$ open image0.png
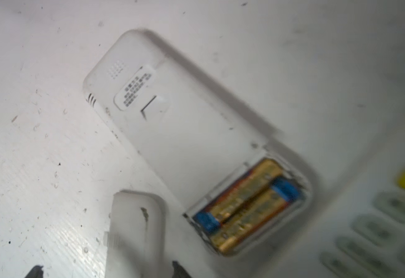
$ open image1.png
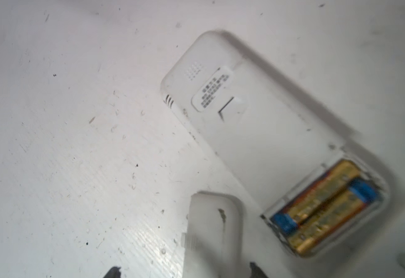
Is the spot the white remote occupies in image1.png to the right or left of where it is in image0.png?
right

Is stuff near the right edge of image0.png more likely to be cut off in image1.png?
yes

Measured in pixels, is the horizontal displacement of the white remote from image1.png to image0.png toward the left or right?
left

